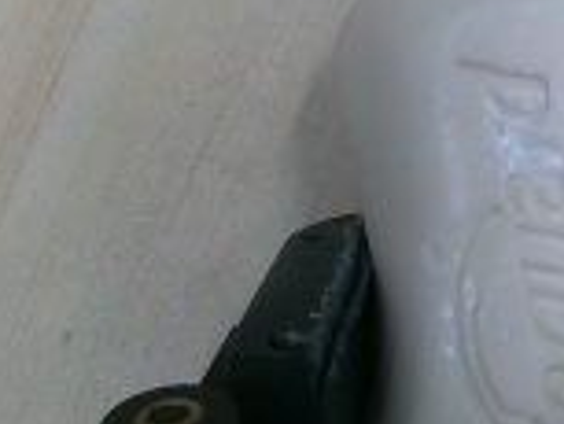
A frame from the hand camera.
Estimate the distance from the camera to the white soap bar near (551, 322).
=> approx. 7 centimetres
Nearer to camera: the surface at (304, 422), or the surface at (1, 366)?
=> the surface at (304, 422)
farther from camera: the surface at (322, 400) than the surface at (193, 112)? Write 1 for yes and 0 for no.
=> 0
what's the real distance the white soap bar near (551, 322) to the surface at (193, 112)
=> approx. 7 centimetres
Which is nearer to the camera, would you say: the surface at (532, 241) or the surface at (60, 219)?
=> the surface at (532, 241)
